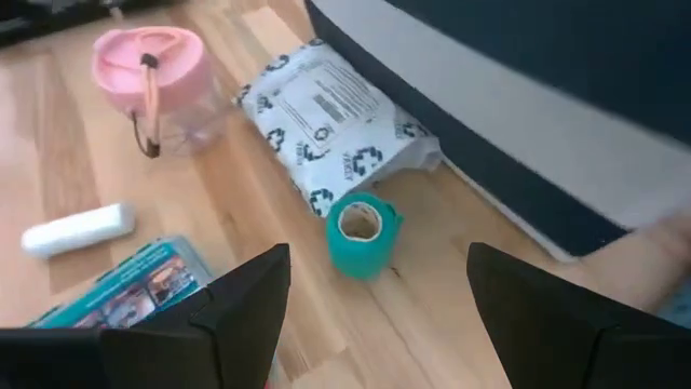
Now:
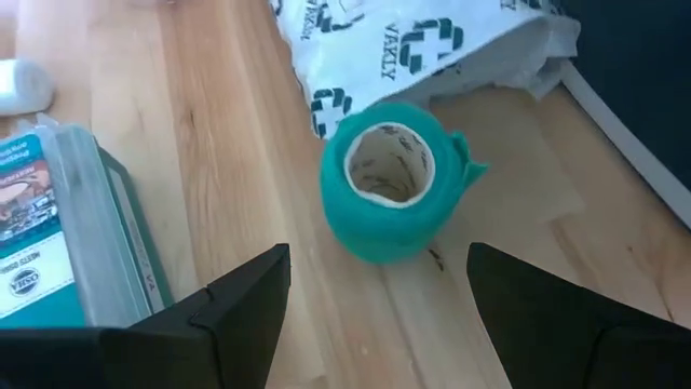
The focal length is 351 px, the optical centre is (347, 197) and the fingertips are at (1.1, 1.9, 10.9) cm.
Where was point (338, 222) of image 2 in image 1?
[339, 256]
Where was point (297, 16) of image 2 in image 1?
[291, 152]
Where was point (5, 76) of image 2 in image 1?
[113, 214]
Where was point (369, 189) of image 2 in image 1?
[352, 235]
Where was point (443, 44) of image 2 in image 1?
[373, 159]
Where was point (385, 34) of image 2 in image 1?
[343, 157]
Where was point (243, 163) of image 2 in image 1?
[270, 238]
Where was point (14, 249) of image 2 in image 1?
[173, 302]
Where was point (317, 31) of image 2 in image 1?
[306, 160]
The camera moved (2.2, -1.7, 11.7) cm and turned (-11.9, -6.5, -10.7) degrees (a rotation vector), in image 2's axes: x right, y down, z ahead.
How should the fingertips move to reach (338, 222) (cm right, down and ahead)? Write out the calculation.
Match in image 1: (339, 256)
Lens distortion: small
With the camera's turn undone = (339, 256) rotated by (11.9, 6.5, 10.7) degrees = (375, 184)
Disparity in y = 184 - 222 = -38 px
Pixels from centre = 184 - 197 = -13 px
Depth = (focal length × move down - pixels from centre × move ahead) / disparity = (351 × (-1.7) - (-13) × 11.7) / (-38) = (-596.7 - (-152.1)) / (-38) = -444.6 / (-38) = 11.7 cm
Right of the camera = (x - centre x) × depth / focal length = (338 - 347) × 11.7 / 351 = -0.3 cm
Down from the camera = (y - centre y) × depth / focal length = (222 - 197) × 11.7 / 351 = 0.8 cm
Offset = (right, down, depth) - fingertips = (-0.3, 0.8, 11.7) - (1.1, 1.9, 10.9) = (-1.4, -1.1, 0.8) cm
Between the fingers? maybe
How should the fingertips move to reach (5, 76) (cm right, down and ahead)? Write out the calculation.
Match in image 1: (113, 214)
Lens distortion: small
With the camera's turn undone = (113, 214) rotated by (11.9, 6.5, 10.7) degrees = (169, 104)
Disparity in x = 169 - 5 = 164 px
Pixels from centre = 169 - 347 = -178 px
Depth = (focal length × move right - pixels from centre × move ahead) / disparity = (351 × 2.2 - (-178) × 11.7) / 164 = (772.2 - (-2082.6)) / 164 = 2854.8 / 164 = 17.4 cm
Right of the camera ≈ -17.1 cm
Down from the camera ≈ -6.1 cm
Offset = (right, down, depth) - fingertips = (-17.1, -6.1, 17.4) - (1.1, 1.9, 10.9) = (-18.2, -8.0, 6.5) cm
Between the fingers? no
